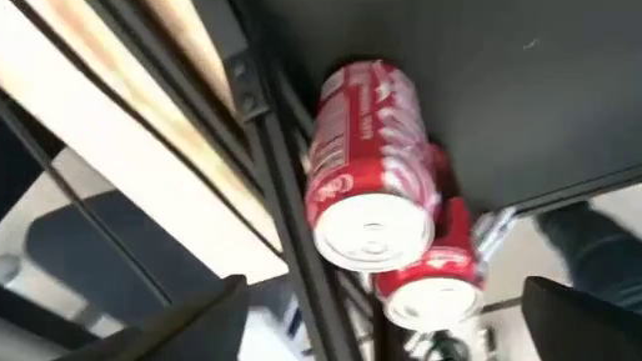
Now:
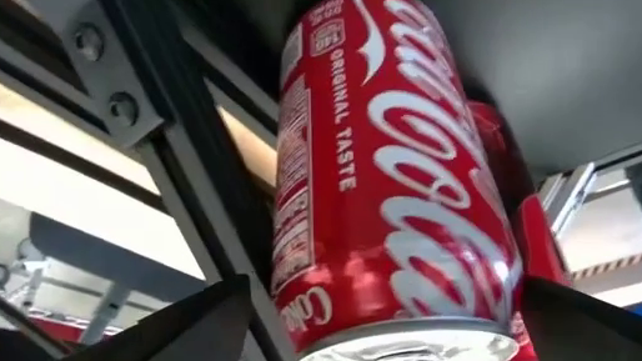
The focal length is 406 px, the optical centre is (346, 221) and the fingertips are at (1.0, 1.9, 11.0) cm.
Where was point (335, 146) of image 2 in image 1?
[361, 123]
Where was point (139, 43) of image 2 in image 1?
[263, 71]
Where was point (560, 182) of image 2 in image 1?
[489, 220]
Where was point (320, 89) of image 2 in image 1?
[353, 99]
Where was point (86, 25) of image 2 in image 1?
[240, 59]
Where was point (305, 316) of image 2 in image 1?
[336, 189]
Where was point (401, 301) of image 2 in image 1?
[384, 184]
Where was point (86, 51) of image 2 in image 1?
[236, 71]
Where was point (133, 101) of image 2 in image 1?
[254, 98]
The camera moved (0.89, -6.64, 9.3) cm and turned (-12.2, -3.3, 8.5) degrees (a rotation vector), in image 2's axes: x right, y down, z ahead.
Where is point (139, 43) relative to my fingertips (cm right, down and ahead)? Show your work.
Same point in image 1: (263, 71)
Lens distortion: small
Without the rotation = (263, 71) rotated by (12.2, 3.3, -8.5) degrees = (250, -20)
Shift in x = 250 − 139 = 111 px
Pixels from centre = 250 − 346 = -96 px
Depth = (focal length × move right − pixels from centre × move ahead) ÷ shift = (406 × 0.89 − (-96) × 9.3) ÷ 111 = (361.34 − (-892.8)) ÷ 111 = 1254.14 ÷ 111 = 11.3 cm
Right of the camera = (x − centre x) × depth ÷ focal length = (139 − 346) × 11.3 ÷ 406 = -5.8 cm
Down from the camera = (y − centre y) × depth ÷ focal length = (43 − 221) × 11.3 ÷ 406 = -5.0 cm
Offset = (right, down, depth) − fingertips = (-5.8, -5.0, 11.3) − (1.0, 1.9, 11.0) = (-6.8, -6.9, 0.3) cm
Between the fingers? no
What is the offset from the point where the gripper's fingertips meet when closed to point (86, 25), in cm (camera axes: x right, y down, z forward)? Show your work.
Same point in image 1: (240, 59)
Lens distortion: small
Without the rotation = (240, 59) rotated by (12.2, 3.3, -8.5) degrees = (223, -30)
Shift in x = 223 − 86 = 137 px
Pixels from centre = 223 − 346 = -123 px
Depth = (focal length × move right − pixels from centre × move ahead) ÷ shift = (406 × 0.89 − (-123) × 9.3) ÷ 137 = (361.34 − (-1143.9)) ÷ 137 = 1505.24 ÷ 137 = 11.0 cm
Right of the camera = (x − centre x) × depth ÷ focal length = (86 − 346) × 11.0 ÷ 406 = -7.0 cm
Down from the camera = (y − centre y) × depth ÷ focal length = (25 − 221) × 11.0 ÷ 406 = -5.3 cm
Offset = (right, down, depth) − fingertips = (-7.0, -5.3, 11.0) − (1.0, 1.9, 11.0) = (-8.0, -7.2, 0.0) cm
Between the fingers? no
